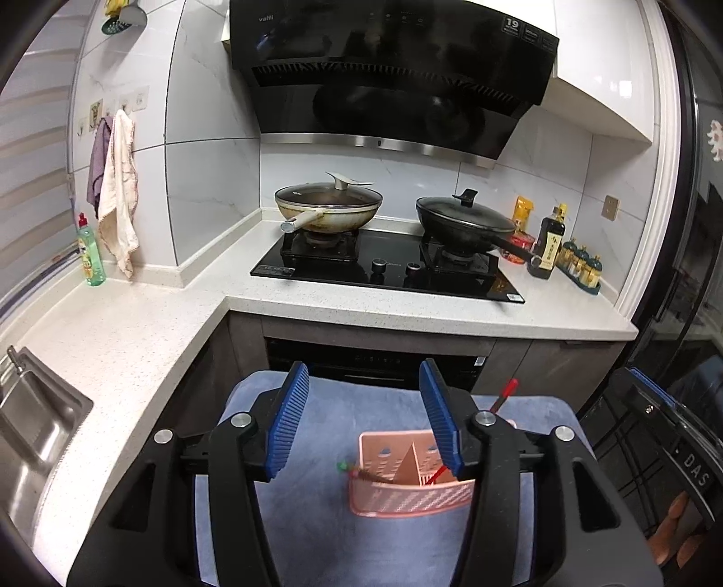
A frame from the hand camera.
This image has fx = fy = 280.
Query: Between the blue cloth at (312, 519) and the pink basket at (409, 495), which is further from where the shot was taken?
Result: blue cloth
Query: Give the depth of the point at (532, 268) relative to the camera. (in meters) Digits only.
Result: 0.883
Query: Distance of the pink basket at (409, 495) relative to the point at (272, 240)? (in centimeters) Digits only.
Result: 85.7
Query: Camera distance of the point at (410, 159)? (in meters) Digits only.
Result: 0.966
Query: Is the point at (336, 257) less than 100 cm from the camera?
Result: yes
